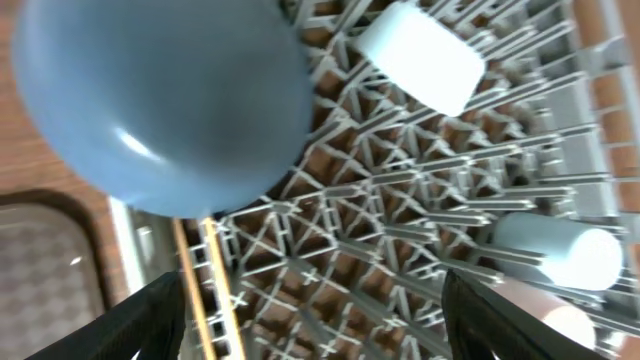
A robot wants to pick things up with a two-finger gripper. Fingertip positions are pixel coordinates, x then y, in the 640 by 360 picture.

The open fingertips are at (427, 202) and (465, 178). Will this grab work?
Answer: No

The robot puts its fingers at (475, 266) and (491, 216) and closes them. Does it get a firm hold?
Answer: No

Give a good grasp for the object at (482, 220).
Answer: [[457, 235], [458, 199]]

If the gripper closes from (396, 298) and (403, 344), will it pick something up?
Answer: No

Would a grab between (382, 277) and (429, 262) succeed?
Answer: No

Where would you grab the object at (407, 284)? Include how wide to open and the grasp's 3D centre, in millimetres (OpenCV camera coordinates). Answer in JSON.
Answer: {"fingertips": [[384, 289], [432, 274]], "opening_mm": 55, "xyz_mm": [94, 106, 329]}

